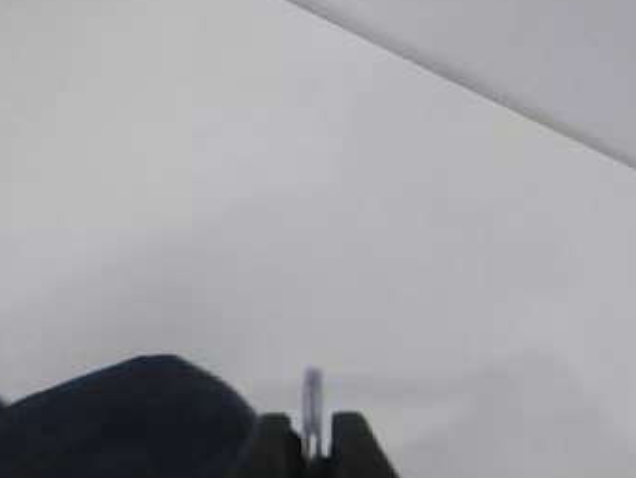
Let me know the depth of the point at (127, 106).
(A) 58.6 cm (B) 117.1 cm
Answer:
A
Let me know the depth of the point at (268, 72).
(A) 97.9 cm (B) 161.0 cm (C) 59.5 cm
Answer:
C
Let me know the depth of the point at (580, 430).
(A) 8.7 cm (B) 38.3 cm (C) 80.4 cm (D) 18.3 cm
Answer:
B
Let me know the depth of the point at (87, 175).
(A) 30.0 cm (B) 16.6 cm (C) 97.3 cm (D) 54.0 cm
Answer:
D
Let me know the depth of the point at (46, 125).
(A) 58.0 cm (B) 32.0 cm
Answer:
A
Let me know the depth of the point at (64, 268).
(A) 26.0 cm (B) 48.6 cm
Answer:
B
